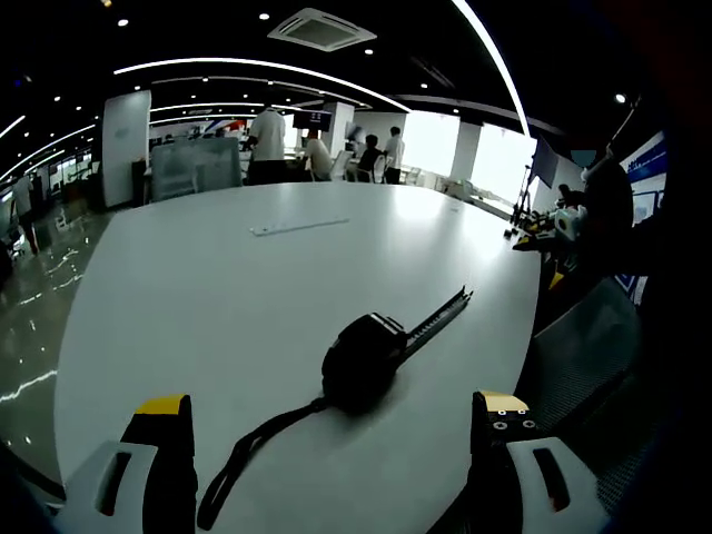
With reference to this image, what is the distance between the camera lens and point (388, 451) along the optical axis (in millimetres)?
178

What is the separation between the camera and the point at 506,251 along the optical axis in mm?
772

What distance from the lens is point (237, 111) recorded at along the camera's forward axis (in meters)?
4.82

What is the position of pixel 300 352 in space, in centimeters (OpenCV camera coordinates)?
(-5.2, 8.4, 26.9)

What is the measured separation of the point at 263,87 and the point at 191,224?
238.19 inches

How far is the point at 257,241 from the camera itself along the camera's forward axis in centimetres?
50.3

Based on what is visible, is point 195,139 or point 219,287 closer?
point 219,287

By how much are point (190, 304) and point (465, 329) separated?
43.1cm

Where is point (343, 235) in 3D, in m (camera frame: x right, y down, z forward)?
(-0.005, -0.118, 0.604)

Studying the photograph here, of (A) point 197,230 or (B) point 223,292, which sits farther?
(A) point 197,230

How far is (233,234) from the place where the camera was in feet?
1.72

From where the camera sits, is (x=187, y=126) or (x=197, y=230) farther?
(x=187, y=126)

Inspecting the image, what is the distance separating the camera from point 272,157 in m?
2.46

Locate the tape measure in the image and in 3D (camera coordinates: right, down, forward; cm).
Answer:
(364, 358), at (1.6, 6.4, 18.7)

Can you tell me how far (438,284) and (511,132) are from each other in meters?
5.88

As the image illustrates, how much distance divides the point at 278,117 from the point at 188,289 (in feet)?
9.36

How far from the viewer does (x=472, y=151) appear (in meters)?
4.46

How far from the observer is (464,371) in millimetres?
272
